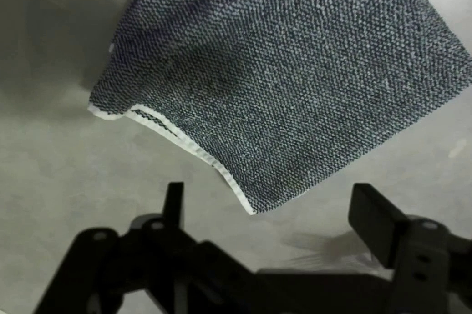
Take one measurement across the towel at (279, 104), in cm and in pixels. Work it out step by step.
Physical size: about 28.6 cm
Edges: (89, 104), (443, 104)
Size in the image = 443 - 89 = 354 px
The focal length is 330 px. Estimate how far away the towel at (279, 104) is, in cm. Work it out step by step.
Depth = focal length * physical size / size in the image = 330 * 28.6 / 354 = 26.7 cm
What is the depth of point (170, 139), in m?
0.340
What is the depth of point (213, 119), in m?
0.310
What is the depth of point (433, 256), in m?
0.093
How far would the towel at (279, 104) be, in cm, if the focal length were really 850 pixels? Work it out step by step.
Depth = focal length * physical size / size in the image = 850 * 28.6 / 354 = 68.7 cm
